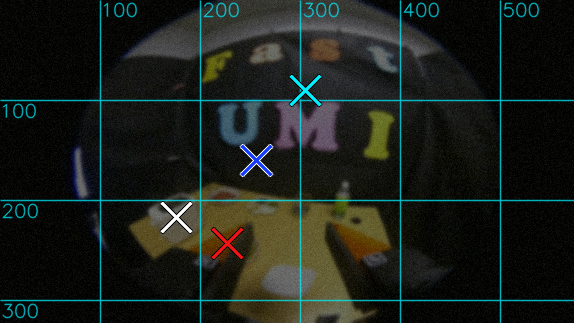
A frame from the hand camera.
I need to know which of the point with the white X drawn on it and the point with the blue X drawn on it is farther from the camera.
the point with the blue X drawn on it
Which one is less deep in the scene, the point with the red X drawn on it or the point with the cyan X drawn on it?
the point with the red X drawn on it
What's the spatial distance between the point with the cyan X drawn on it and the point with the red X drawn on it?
81.0 cm
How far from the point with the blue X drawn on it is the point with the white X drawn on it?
60.9 cm
